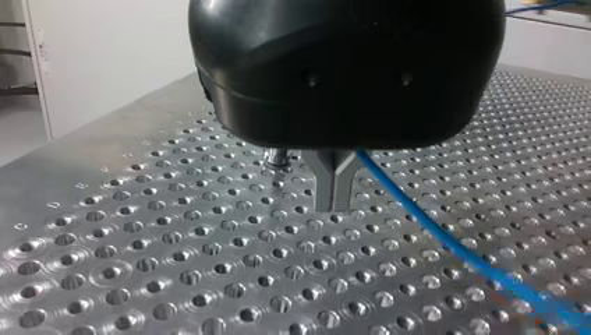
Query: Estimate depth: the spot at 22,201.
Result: 20.9 cm
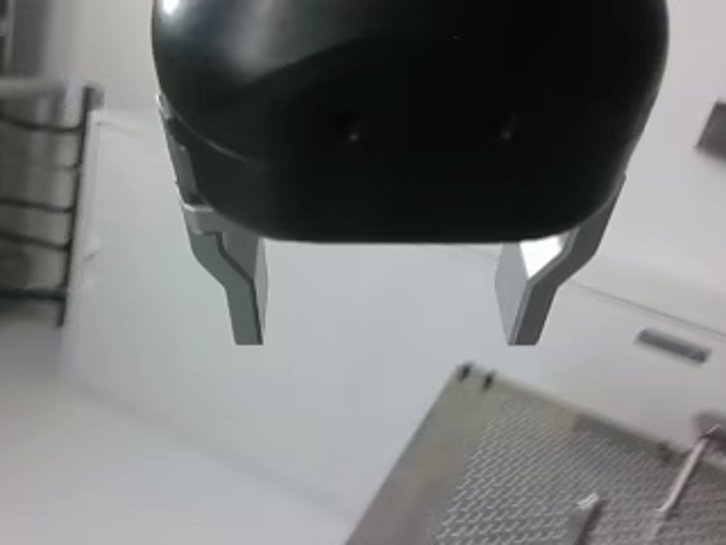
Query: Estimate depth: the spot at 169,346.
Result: 162.4 cm
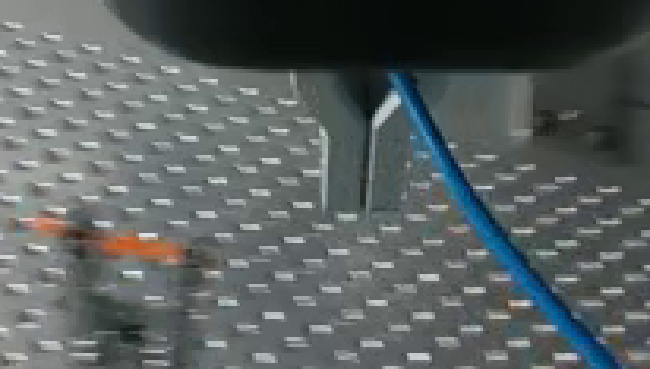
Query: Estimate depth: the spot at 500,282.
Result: 42.7 cm
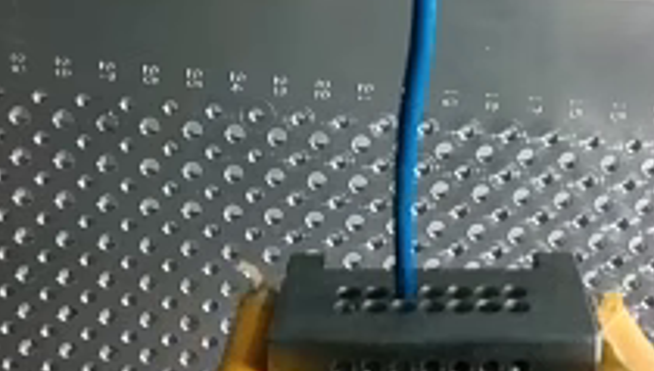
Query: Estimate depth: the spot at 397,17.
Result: 42.8 cm
